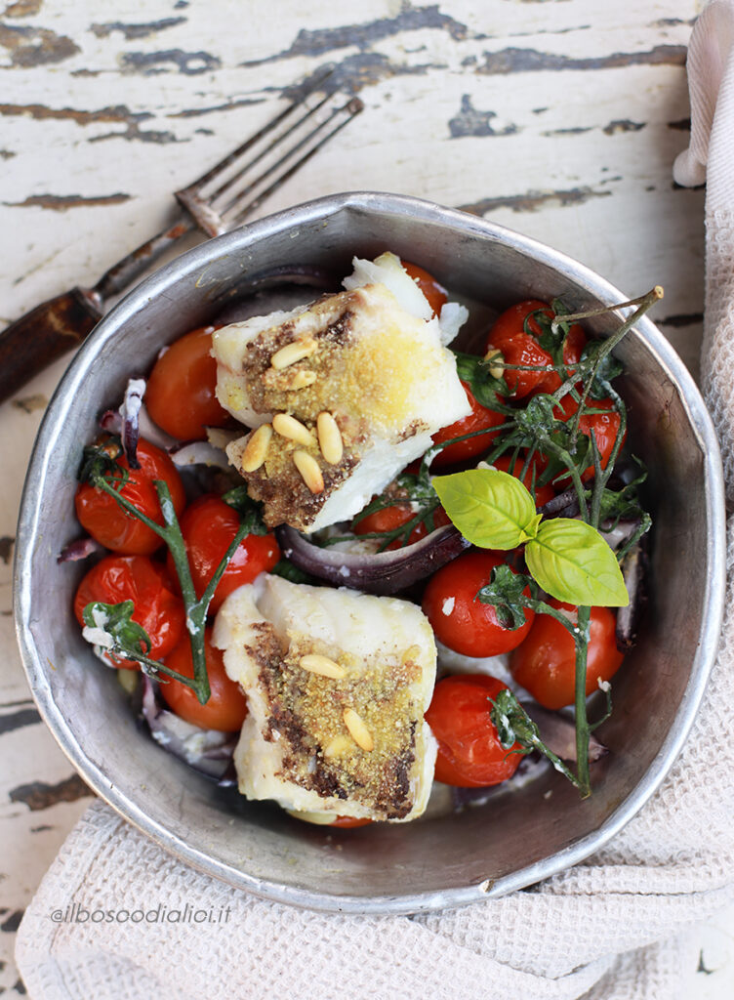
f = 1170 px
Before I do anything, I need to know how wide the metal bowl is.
21.5 centimetres
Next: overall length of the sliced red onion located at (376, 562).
5.6 centimetres
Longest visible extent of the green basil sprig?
6.4 centimetres
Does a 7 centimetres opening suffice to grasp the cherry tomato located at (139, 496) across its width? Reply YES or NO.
YES
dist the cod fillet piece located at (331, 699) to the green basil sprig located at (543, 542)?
7.6 centimetres
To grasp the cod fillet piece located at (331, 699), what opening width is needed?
6.7 centimetres
